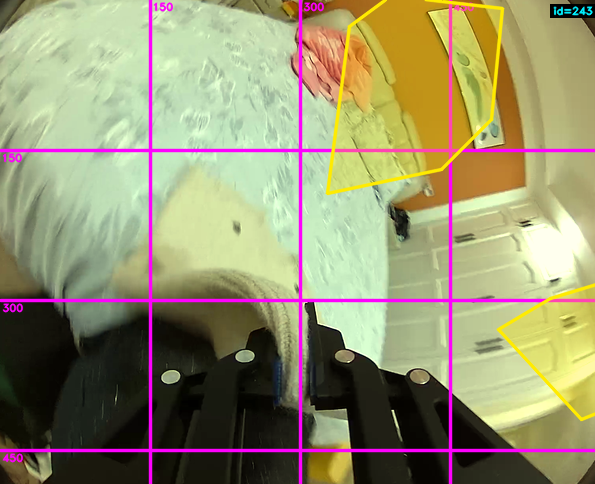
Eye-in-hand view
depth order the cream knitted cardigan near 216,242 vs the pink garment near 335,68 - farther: The pink garment
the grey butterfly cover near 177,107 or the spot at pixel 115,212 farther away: The grey butterfly cover near 177,107
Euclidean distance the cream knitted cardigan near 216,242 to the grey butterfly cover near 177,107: 273 millimetres
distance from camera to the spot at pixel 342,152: 1227 millimetres
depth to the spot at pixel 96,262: 241 millimetres
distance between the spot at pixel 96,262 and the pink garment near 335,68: 1576 millimetres
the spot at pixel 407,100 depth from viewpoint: 1804 millimetres
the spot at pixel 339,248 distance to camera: 895 millimetres
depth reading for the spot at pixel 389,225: 2369 millimetres
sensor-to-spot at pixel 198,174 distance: 398 millimetres
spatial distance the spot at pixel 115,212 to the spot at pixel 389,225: 2421 millimetres
